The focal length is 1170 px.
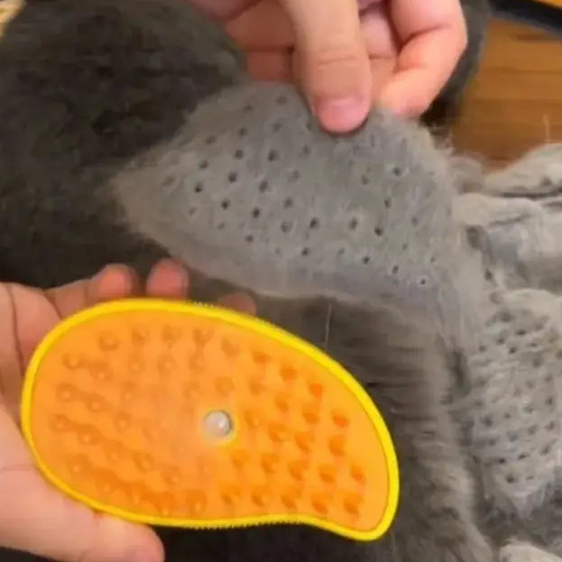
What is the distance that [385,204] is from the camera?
454 millimetres

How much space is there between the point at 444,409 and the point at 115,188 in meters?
0.18

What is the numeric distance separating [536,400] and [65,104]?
0.27 meters

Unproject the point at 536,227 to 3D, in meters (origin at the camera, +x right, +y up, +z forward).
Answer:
(0.12, 0.03, 0.57)

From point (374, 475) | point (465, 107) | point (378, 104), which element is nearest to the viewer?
point (374, 475)

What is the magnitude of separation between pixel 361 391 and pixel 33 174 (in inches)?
9.5

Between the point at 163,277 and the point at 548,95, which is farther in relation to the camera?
the point at 548,95

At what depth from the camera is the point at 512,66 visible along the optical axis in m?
0.67

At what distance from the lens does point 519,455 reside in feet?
1.59

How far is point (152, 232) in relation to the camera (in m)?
0.47

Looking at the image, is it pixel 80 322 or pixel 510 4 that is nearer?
pixel 80 322

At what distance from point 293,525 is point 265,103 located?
16 cm

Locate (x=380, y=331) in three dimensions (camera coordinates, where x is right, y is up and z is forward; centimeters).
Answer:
(4, -2, 45)

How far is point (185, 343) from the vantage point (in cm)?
40

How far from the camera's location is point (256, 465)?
402 mm

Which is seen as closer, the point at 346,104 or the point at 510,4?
the point at 346,104

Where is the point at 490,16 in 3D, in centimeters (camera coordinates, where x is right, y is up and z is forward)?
(12, 15, 68)

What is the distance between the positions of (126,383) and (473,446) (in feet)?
0.54

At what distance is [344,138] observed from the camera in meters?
0.45

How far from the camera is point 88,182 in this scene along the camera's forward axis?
0.56 metres

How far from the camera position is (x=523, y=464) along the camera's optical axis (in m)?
0.48

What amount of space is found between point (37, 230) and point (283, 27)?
150mm

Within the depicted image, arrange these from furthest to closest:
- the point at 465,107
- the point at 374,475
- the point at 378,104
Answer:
1. the point at 465,107
2. the point at 378,104
3. the point at 374,475
